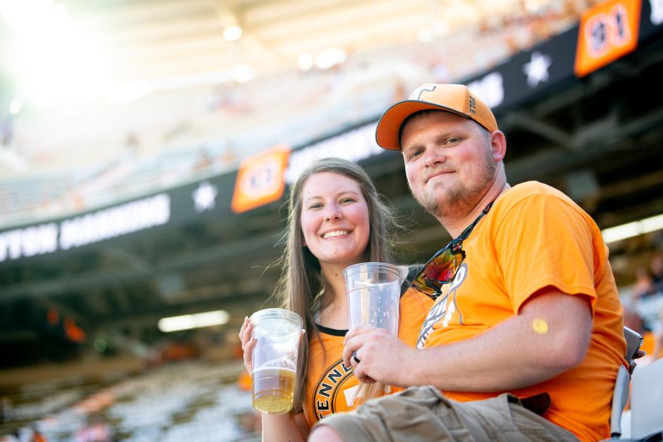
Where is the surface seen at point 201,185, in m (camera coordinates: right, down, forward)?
(-2.01, -0.55, 10.14)

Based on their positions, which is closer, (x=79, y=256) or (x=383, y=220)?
(x=383, y=220)

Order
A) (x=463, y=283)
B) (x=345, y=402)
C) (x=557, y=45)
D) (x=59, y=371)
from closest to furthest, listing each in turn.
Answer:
1. (x=463, y=283)
2. (x=345, y=402)
3. (x=557, y=45)
4. (x=59, y=371)

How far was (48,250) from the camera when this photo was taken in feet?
37.4

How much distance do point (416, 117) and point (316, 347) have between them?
0.81 metres

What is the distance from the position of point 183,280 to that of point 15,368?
7.00m

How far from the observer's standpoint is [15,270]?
13.7 metres

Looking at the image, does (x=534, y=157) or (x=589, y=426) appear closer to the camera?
(x=589, y=426)

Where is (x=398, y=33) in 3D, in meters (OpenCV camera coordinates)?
(2.16, -6.06, 21.19)

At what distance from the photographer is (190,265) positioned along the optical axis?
39.8ft

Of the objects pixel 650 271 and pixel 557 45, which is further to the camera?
pixel 650 271

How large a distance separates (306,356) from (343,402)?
20 cm

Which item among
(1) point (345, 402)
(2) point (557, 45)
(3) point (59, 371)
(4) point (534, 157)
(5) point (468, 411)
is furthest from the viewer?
(3) point (59, 371)

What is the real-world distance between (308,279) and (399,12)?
772 inches

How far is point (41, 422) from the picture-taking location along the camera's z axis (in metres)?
11.9

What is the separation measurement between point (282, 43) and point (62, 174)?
9726 millimetres

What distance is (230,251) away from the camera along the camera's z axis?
11.7 m

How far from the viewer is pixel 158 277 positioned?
12.4 m

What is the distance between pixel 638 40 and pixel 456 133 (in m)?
5.25

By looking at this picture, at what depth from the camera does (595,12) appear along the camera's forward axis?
257 inches

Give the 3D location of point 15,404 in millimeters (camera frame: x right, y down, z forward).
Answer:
(-6719, 3899, 13974)

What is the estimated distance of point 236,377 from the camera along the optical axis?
1301cm

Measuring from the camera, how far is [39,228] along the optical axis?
11.6 meters
